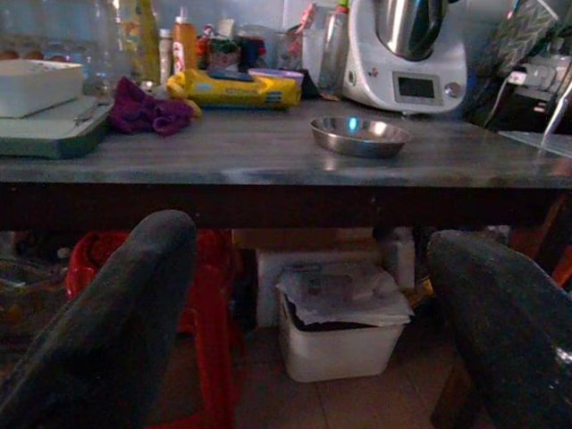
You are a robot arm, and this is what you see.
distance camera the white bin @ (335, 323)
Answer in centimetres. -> about 91 cm
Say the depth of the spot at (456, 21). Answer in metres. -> about 0.90 m
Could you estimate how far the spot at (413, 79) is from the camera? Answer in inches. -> about 33 in
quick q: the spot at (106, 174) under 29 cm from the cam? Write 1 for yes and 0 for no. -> 0
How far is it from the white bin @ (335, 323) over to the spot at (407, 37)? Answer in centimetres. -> about 71 cm
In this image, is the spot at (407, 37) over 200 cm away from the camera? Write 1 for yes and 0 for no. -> 0
